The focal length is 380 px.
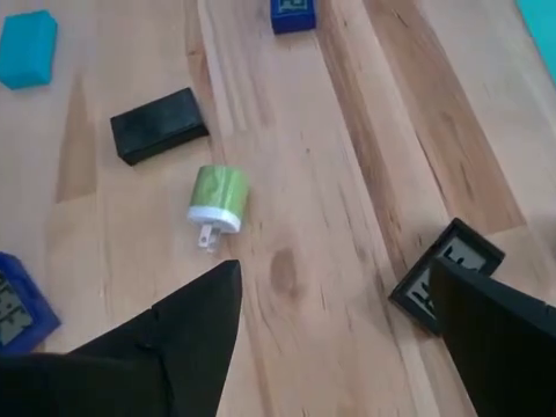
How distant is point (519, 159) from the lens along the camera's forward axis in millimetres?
235

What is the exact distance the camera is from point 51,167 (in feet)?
0.95

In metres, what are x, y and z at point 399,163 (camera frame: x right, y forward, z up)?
(0.082, 0.247, 0.030)

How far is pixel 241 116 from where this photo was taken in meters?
0.28

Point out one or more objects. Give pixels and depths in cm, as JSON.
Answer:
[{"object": "green-and-white plug", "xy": [217, 199], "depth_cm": 22.6}]

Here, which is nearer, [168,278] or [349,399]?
[349,399]

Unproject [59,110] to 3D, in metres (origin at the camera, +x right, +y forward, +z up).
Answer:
(-0.170, 0.306, 0.077)

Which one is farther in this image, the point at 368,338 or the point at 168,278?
the point at 168,278

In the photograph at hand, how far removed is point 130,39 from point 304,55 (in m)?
0.15

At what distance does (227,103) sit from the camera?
0.28 meters

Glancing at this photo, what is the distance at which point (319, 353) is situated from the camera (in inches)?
8.49

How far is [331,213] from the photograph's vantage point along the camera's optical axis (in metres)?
0.24

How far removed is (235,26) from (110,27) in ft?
0.36

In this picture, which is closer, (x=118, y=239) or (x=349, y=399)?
(x=349, y=399)

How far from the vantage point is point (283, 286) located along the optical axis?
0.23 m

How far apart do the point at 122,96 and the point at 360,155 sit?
19.1cm

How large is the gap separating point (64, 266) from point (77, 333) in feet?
0.15

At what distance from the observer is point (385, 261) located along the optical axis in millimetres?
227
